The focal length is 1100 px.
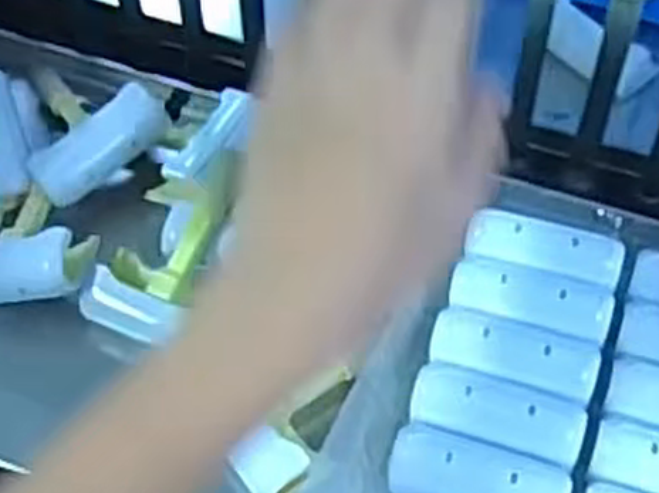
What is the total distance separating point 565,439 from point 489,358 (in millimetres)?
48

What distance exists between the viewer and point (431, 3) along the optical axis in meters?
0.361

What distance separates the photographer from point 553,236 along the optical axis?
21.34 inches

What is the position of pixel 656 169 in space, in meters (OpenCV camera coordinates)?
(0.178, -0.042, 0.596)

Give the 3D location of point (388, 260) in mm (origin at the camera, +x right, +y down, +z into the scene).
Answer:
(19, 5, 363)

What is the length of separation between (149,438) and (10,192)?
255mm

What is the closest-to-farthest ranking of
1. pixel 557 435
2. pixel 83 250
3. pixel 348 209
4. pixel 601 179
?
pixel 348 209, pixel 557 435, pixel 83 250, pixel 601 179

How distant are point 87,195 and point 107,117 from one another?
44 mm

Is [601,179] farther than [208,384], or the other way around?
[601,179]

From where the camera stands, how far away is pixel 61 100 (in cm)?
62.6

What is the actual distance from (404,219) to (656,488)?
18.9 centimetres

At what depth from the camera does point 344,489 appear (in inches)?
19.12

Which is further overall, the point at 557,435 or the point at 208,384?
the point at 557,435

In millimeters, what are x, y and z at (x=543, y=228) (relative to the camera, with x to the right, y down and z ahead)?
(106, -9, 547)

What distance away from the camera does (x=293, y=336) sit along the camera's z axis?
1.211 feet

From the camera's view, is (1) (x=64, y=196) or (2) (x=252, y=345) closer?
(2) (x=252, y=345)

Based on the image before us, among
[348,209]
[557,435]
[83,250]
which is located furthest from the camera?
[83,250]

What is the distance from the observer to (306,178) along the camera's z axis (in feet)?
1.222

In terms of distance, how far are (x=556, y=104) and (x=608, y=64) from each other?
10.7 centimetres

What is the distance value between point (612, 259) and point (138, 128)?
256 millimetres

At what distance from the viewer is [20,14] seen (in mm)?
654

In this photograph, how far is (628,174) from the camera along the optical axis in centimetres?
60.3

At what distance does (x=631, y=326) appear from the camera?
514mm
